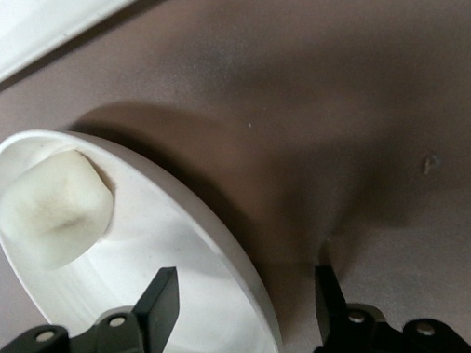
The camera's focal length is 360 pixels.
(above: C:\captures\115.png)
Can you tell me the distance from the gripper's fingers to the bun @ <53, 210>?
Estimated at 10.6 centimeters.
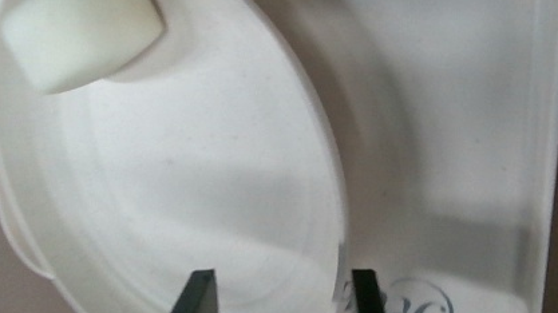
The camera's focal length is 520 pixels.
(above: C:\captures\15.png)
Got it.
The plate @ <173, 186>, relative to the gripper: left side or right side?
Left, judging by the image.
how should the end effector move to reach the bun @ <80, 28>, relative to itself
Approximately 8.0 centimeters to the left, 8.6 centimeters up and 4.6 centimeters forward.
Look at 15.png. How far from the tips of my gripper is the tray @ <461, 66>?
approx 9.1 centimeters
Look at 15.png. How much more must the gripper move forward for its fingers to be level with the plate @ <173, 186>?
8.4 centimeters ahead.
